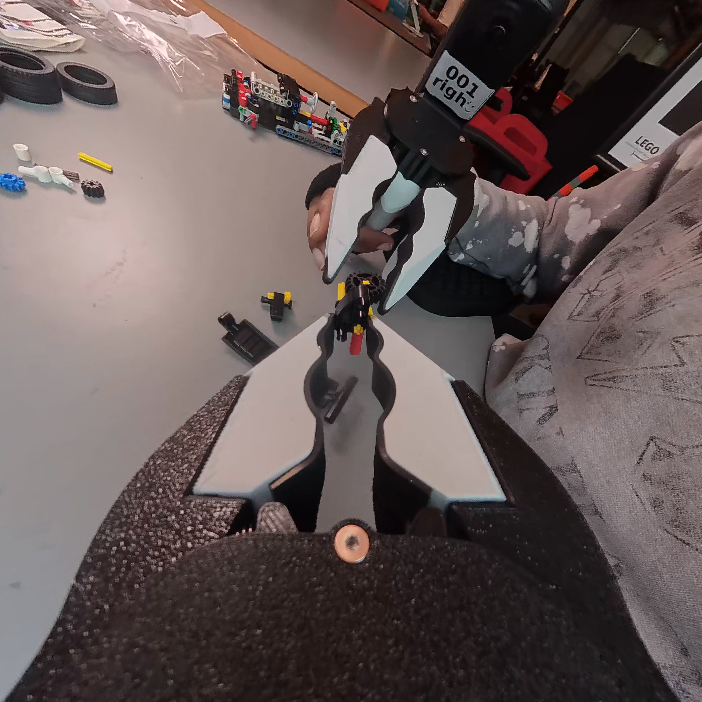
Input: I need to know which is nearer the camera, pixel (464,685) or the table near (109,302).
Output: Pixel (464,685)
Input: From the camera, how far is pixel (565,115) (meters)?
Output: Approximately 1.004 meters
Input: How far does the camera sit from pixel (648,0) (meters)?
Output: Approximately 3.609 meters
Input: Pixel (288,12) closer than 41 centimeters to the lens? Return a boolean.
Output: False
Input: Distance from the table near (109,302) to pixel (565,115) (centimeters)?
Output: Approximately 141.4 centimeters
